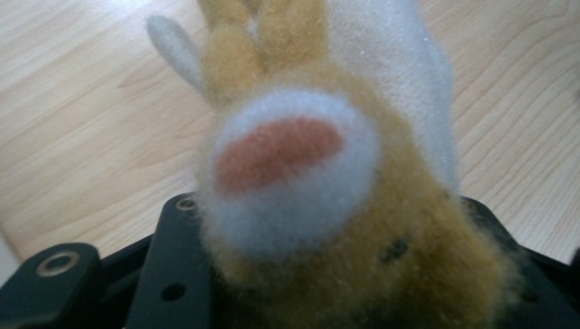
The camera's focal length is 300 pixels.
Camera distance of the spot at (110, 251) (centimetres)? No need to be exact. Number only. 17
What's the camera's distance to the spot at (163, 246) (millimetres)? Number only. 69
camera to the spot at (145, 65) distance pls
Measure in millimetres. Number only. 207
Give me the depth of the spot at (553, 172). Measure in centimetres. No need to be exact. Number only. 19
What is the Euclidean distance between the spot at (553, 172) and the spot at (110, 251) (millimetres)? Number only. 282
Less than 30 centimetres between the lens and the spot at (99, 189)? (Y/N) Y.
